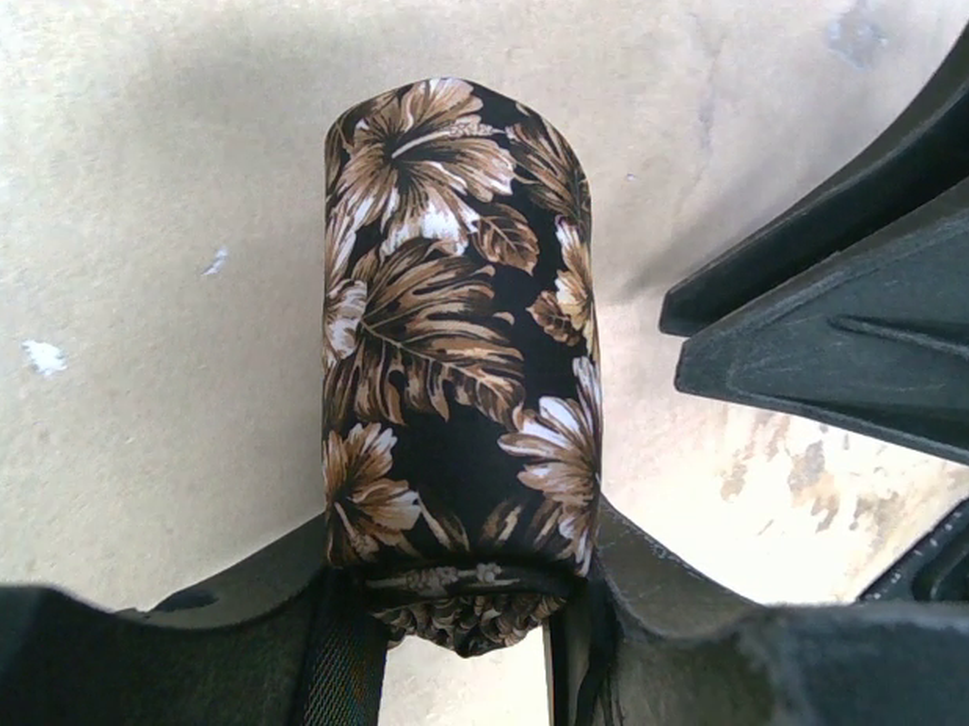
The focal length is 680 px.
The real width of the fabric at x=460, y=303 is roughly 3.9 centimetres.
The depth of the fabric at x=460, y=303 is 8.8 centimetres.
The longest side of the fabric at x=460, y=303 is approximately 8.3 centimetres.
